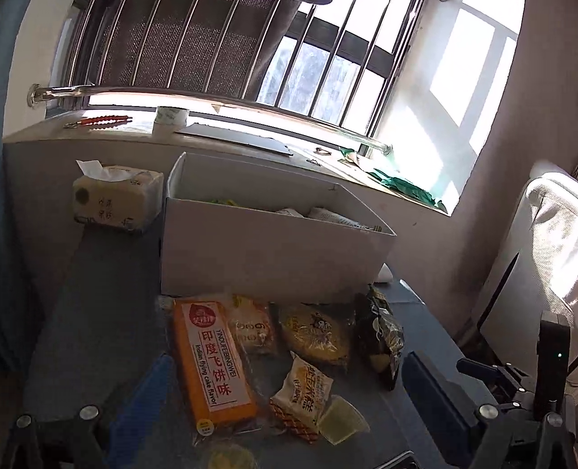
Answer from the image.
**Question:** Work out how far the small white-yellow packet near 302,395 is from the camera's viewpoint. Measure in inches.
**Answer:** 8.3 in

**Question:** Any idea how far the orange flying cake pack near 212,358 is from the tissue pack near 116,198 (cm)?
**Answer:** 28.1 cm

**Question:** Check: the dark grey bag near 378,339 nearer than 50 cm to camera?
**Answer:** Yes

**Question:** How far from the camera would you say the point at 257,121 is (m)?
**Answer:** 1.011 m

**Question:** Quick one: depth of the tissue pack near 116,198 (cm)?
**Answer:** 34.5 cm

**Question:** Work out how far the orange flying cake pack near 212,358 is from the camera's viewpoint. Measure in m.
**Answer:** 0.212 m

